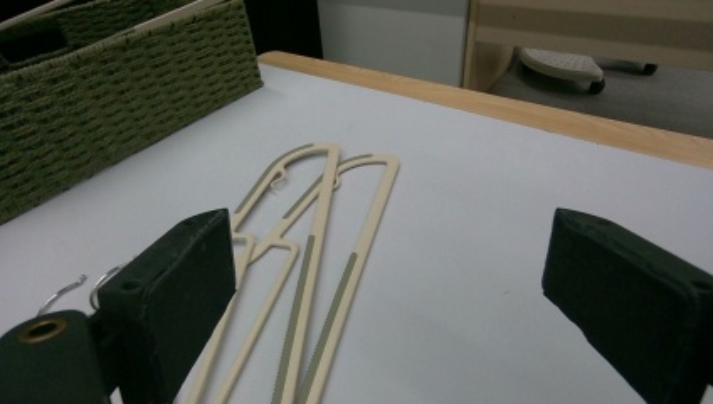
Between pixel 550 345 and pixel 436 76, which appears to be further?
pixel 436 76

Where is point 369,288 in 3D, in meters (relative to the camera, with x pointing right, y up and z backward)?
(0.010, -0.063, -0.264)

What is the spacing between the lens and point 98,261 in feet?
1.012

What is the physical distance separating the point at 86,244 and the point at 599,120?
56.1 centimetres

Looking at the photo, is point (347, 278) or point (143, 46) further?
point (143, 46)

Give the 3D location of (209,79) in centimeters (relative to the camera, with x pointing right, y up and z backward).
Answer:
(-19.2, 16.0, -47.8)

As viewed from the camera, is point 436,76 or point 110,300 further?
point 436,76

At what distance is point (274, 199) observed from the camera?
1.143ft

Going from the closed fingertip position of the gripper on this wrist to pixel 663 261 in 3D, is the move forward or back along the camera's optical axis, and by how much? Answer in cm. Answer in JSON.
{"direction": "back", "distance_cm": 4.4}

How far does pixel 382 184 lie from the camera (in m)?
0.347

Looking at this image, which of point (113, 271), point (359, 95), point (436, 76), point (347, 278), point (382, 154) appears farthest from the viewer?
point (436, 76)

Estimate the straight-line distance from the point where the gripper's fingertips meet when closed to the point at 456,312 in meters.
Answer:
0.158

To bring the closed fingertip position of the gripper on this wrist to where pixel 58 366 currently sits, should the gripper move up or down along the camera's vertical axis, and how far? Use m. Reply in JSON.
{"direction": "down", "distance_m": 0.016}

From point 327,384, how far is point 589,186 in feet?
0.906

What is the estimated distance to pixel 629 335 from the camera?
7.3cm

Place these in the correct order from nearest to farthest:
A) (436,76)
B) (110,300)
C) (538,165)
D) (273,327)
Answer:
(110,300) → (273,327) → (538,165) → (436,76)

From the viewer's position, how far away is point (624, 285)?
73 millimetres

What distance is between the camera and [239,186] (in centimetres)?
37.0

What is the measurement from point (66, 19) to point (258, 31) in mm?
841

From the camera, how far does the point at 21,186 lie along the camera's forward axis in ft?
1.175

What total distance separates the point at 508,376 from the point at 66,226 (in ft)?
1.307

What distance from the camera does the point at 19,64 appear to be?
519 millimetres

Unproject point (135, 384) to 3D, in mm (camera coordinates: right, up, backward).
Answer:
(-39, -32, -64)

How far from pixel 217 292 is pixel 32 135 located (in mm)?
398

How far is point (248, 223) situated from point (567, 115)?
0.398 meters

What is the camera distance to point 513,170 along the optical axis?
34.8 centimetres

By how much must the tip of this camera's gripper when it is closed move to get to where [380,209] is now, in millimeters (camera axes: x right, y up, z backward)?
(13, 0, -209)
